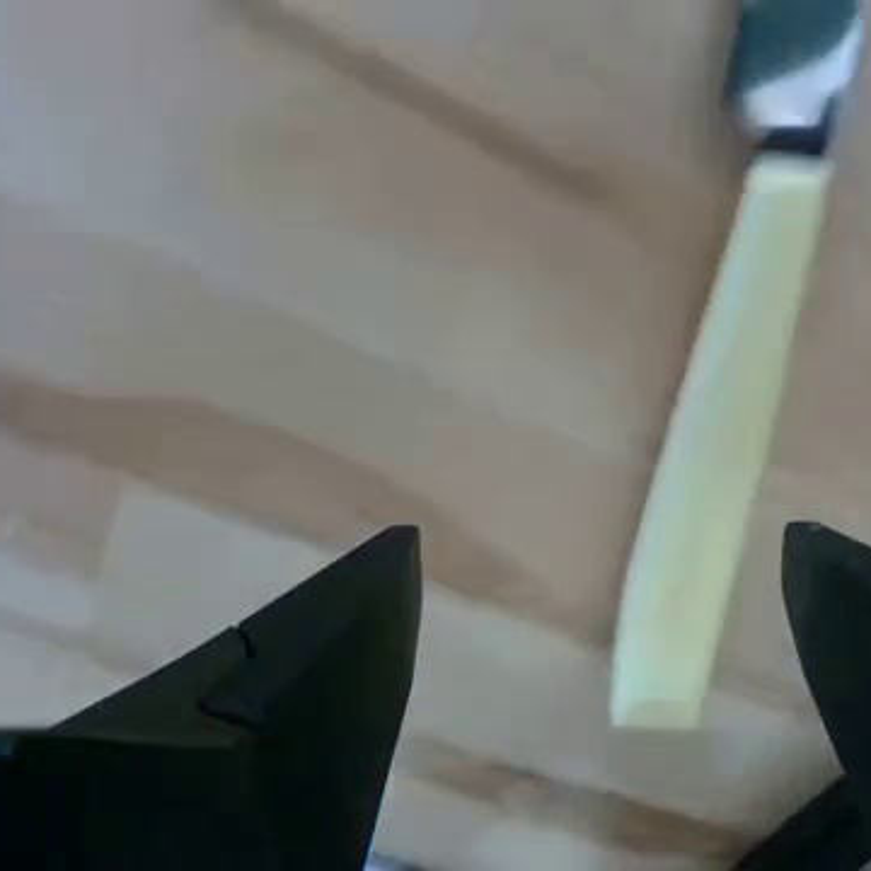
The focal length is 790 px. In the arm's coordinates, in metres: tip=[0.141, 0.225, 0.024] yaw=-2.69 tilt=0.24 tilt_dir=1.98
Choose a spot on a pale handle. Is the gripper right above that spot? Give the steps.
Pale handle: pixel (685, 555)
Where the gripper would land: (608, 434)
Offset right in the image ≈ 0.015 m
Offset up in the image ≈ -0.023 m
Image right, in the arm's axes = (cos(yaw), sin(yaw)) = (cos(-2.69), sin(-2.69)) = (-0.900, -0.436)
Image up, in the arm's axes = (-sin(yaw), cos(yaw)) = (0.436, -0.900)
Move = offset right × image right + offset up × image up = 0.015 × (-0.900, -0.436) + (-0.023) × (0.436, -0.900) = (-0.024, 0.014) m
Goal = tip + move = (0.141, 0.225) + (-0.024, 0.014) = (0.117, 0.239) m
Length of the move = √((-0.024)² + 0.014²) = 0.028 m
Lined up (within 0.02 m)? 0.028 ≥ 0.02, so no
